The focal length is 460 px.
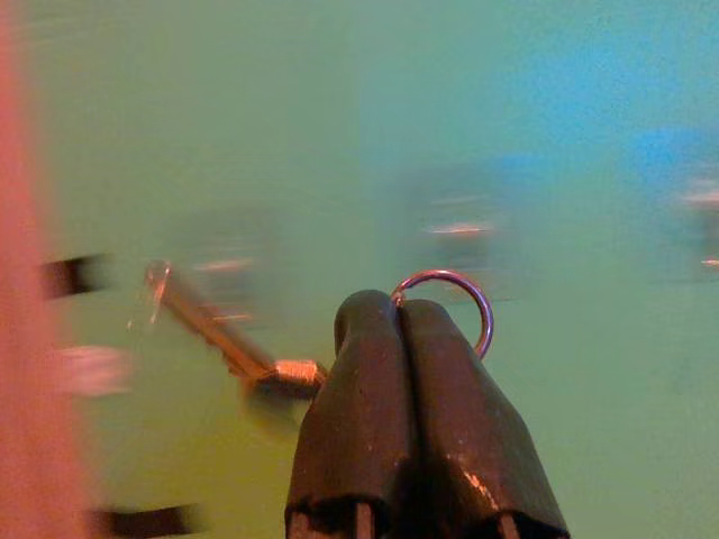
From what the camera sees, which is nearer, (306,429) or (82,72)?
(306,429)

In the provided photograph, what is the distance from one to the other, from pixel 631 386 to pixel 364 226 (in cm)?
11.5

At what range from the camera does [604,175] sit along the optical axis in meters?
0.161

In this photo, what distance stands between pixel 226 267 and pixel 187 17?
0.101 meters

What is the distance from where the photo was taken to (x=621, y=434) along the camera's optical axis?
0.555 ft

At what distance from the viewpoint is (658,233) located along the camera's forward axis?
160 millimetres

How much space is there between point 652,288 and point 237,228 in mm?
158

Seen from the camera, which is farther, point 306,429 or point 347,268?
point 347,268

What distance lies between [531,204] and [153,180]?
0.152m

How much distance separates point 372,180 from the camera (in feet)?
0.579

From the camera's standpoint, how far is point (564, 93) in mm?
160

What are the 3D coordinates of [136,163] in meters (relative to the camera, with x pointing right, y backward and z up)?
(-0.095, -0.191, 0.044)

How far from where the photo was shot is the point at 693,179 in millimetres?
155

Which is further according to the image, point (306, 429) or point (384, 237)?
point (384, 237)

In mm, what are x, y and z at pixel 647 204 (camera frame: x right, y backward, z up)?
(99, -159, 22)

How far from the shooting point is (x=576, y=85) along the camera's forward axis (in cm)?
15.9

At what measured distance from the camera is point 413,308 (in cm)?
9.1
